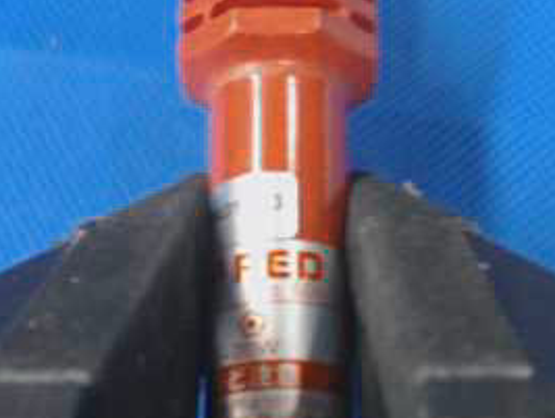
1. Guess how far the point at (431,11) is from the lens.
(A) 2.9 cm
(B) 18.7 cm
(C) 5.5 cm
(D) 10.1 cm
(B)
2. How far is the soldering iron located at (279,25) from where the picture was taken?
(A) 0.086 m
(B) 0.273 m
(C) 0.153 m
(C)
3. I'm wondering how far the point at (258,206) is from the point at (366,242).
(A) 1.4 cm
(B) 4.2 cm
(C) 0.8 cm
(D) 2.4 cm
(D)
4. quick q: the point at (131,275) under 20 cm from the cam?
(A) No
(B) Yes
(B)
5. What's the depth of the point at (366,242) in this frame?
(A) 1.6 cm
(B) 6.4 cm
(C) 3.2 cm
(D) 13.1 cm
(D)
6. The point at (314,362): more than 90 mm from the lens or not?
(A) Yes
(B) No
(A)
